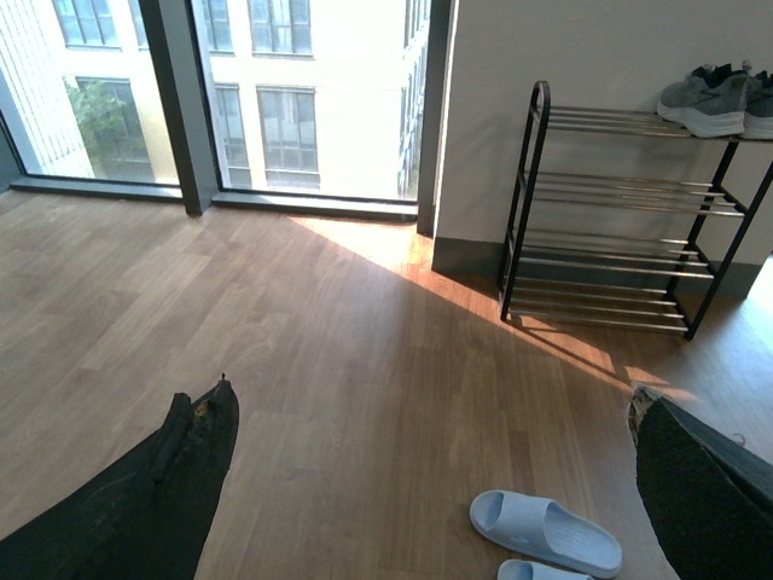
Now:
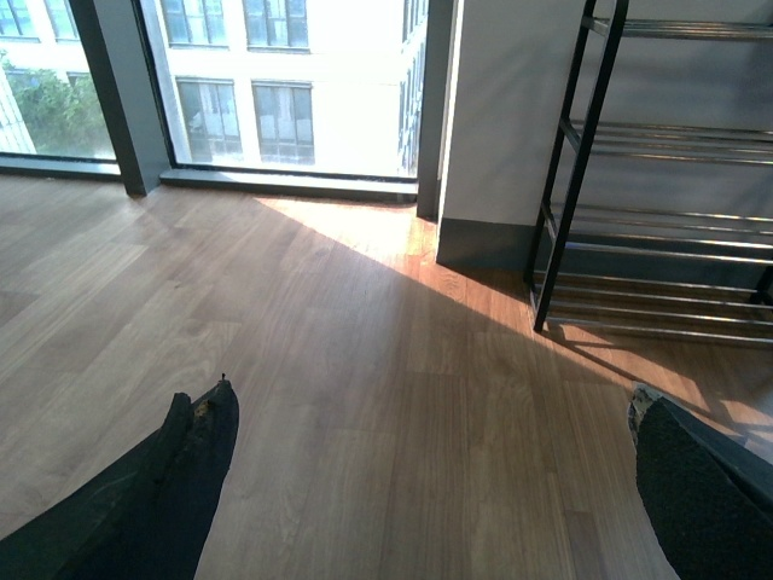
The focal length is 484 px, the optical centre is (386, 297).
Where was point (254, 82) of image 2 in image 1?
[258, 87]
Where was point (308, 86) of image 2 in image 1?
[311, 91]
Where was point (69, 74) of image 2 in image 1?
[76, 78]
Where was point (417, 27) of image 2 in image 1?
[418, 32]
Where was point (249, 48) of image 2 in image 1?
[254, 54]
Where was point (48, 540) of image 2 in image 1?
on the gripper
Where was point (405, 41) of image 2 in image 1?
[406, 47]
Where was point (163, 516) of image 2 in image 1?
on the gripper
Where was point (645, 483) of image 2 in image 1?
on the gripper
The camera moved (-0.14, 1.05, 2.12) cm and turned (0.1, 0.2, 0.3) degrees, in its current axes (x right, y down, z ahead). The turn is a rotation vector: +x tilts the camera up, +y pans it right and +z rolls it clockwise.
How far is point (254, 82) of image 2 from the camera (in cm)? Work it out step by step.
Same point in image 1: (258, 87)
Lens distortion: small
Corrected for the turn = (258, 87) rotated by (-0.1, -0.2, -0.3) degrees = (255, 88)
Disparity in y = 88 - 82 = 6 px, too small to triangulate
Depth by eye ~ 146.9 cm
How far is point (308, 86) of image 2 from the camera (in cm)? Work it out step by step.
Same point in image 1: (311, 91)
Lens distortion: small
Corrected for the turn = (311, 91) rotated by (-0.1, -0.2, -0.3) degrees = (308, 92)
Disparity in y = 92 - 86 = 6 px, too small to triangulate
Depth by eye ~ 145.4 cm
